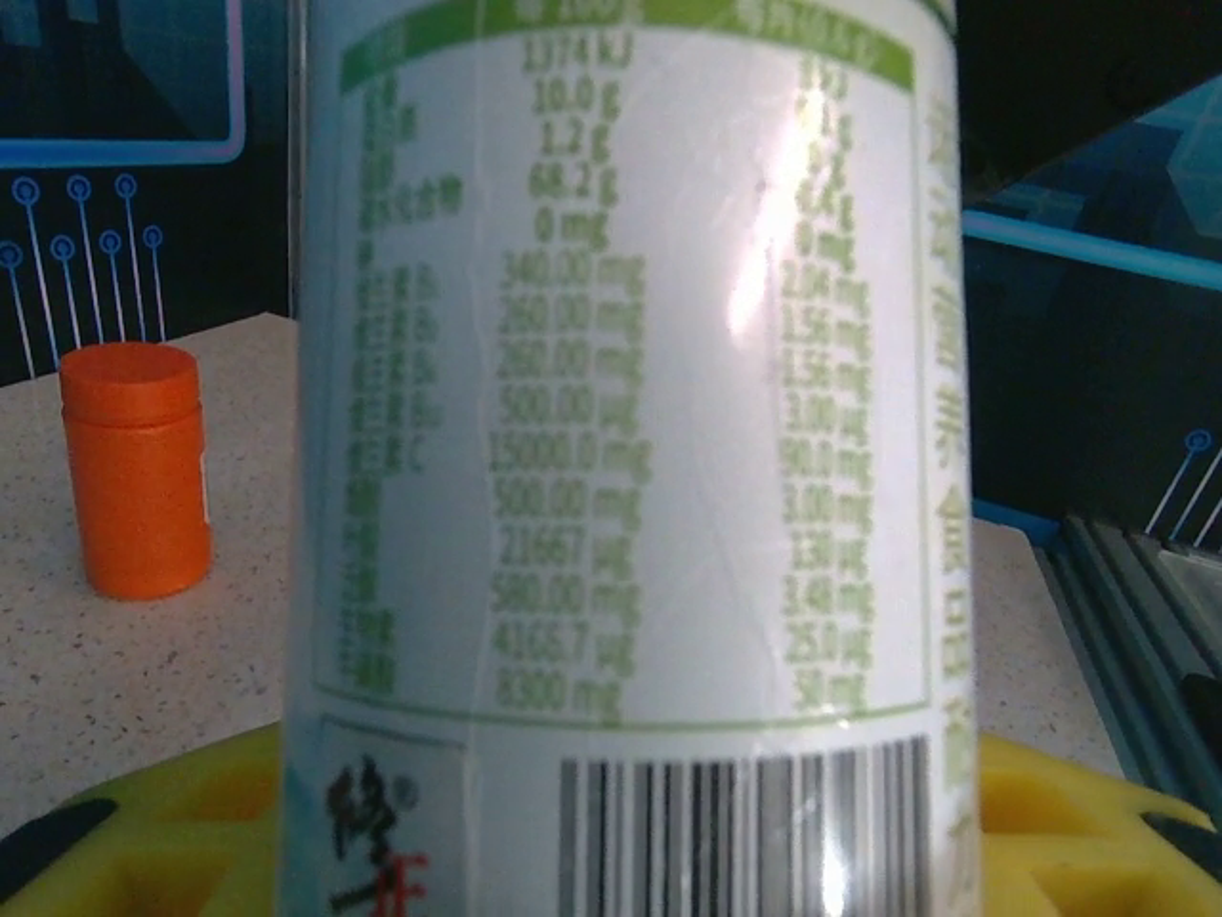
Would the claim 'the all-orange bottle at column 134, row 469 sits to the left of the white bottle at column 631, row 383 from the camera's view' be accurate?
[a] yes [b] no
a
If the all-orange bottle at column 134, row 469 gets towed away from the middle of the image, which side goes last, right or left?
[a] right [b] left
a
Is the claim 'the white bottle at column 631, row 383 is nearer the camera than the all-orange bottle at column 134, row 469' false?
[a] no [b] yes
a
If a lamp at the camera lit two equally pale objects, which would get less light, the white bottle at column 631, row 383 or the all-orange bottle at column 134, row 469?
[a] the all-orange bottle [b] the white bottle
a
